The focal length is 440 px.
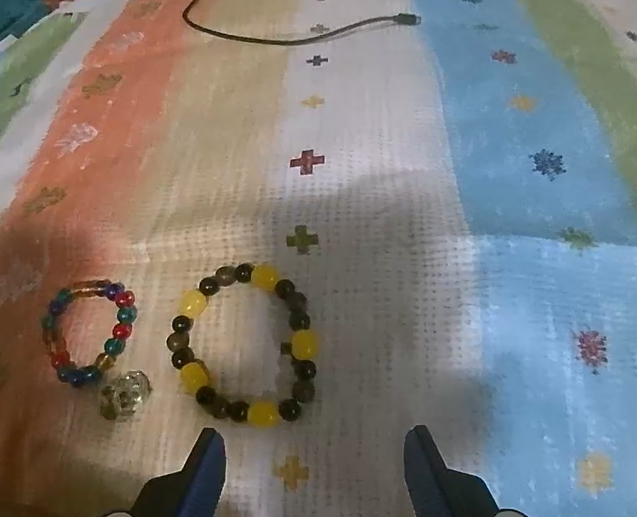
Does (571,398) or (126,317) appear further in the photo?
(126,317)

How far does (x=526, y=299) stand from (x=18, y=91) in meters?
0.51

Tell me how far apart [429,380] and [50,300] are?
0.22 metres

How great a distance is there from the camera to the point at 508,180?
23.0cm

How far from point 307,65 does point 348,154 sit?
10.6 cm

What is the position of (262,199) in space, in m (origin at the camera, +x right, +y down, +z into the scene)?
(-0.031, -0.033, 0.242)

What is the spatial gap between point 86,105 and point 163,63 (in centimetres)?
7.5

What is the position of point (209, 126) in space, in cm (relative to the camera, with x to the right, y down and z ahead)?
(-7.3, -9.2, 28.5)

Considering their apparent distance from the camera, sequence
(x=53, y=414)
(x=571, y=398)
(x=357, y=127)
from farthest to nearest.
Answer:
1. (x=357, y=127)
2. (x=53, y=414)
3. (x=571, y=398)

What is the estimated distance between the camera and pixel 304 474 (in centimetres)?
16.7

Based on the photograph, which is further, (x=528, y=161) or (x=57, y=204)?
(x=57, y=204)

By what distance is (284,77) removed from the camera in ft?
0.99

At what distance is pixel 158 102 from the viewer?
12.20 inches

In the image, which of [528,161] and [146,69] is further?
[146,69]

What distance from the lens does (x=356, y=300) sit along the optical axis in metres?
0.20

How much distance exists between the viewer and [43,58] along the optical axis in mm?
405

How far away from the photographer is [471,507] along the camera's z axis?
0.07 metres

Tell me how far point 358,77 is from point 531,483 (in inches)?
10.66

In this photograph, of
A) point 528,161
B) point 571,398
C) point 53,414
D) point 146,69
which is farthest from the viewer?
point 146,69

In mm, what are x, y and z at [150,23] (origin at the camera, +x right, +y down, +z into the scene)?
(-170, -252, 387)

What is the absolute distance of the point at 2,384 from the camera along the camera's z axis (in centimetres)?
20.0

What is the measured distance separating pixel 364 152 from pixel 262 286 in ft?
0.33

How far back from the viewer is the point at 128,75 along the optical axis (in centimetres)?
33.9
